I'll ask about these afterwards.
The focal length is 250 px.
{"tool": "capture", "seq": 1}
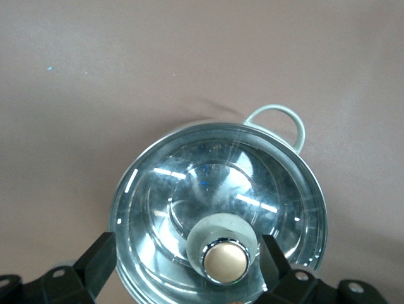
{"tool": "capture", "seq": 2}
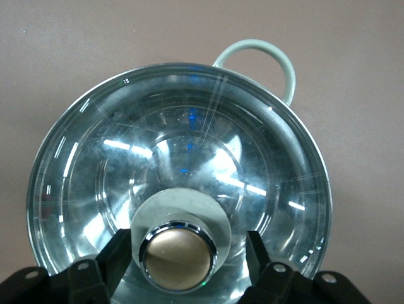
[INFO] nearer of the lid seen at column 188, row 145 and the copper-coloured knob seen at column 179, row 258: The copper-coloured knob
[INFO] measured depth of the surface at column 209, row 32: 30.5cm
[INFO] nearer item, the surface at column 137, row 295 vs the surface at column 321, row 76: The surface at column 137, row 295
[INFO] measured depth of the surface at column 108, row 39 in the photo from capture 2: 30.2cm
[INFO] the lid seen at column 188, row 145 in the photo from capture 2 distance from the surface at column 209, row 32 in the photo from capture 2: 15.5cm
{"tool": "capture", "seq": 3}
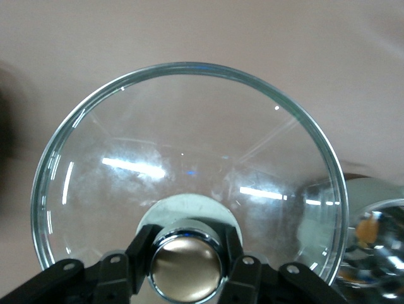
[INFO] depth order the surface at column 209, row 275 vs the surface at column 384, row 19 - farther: The surface at column 384, row 19
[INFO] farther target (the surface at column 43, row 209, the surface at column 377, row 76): The surface at column 377, row 76
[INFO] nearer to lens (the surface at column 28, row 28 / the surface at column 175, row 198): The surface at column 175, row 198
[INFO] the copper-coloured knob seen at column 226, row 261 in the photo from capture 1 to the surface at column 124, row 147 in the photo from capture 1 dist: 25.2cm
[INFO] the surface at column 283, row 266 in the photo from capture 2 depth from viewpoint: 11.0cm
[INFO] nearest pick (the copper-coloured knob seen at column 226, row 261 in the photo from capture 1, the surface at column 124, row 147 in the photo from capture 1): The copper-coloured knob seen at column 226, row 261 in the photo from capture 1
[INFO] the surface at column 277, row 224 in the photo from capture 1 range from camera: 30.8cm
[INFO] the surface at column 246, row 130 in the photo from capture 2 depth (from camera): 22.1cm
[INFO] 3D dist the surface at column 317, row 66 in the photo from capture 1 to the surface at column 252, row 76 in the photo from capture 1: 10.4cm
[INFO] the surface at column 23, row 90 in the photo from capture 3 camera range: 51.2cm
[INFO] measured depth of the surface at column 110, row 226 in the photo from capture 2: 23.5cm
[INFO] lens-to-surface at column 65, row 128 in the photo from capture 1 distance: 38.1cm
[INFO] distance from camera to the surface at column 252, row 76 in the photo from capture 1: 38.0cm
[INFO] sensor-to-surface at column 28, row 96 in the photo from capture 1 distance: 37.4cm
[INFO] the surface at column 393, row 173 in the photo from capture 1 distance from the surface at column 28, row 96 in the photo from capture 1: 60.4cm
